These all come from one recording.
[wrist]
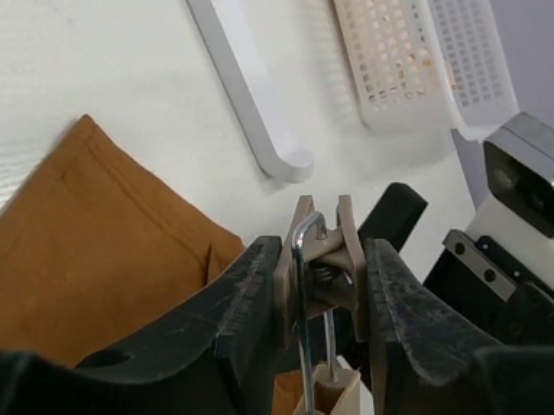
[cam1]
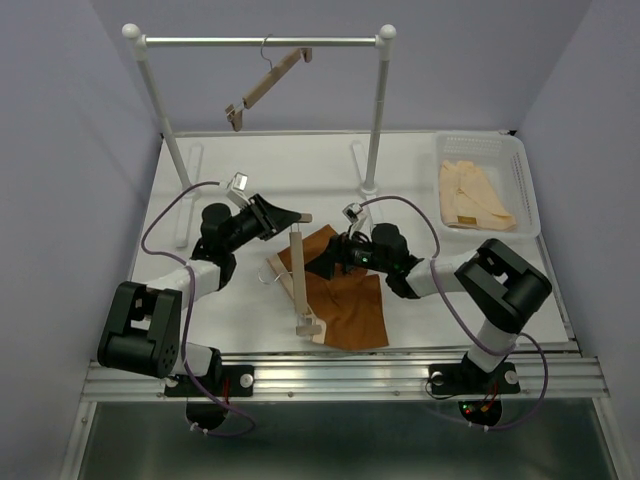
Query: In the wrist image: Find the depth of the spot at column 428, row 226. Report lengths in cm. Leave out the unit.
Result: 63
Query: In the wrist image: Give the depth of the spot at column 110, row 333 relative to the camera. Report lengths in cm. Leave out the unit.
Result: 28
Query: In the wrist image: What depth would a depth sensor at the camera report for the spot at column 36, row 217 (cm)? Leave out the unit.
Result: 27
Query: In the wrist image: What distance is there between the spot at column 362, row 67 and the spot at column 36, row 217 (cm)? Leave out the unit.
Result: 36
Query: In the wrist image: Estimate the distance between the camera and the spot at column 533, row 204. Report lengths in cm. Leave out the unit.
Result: 24
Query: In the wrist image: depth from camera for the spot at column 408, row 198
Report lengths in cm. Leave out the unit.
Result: 27
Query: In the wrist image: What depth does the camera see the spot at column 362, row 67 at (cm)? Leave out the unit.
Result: 54
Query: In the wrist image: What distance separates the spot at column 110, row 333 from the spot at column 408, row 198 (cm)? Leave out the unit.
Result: 16
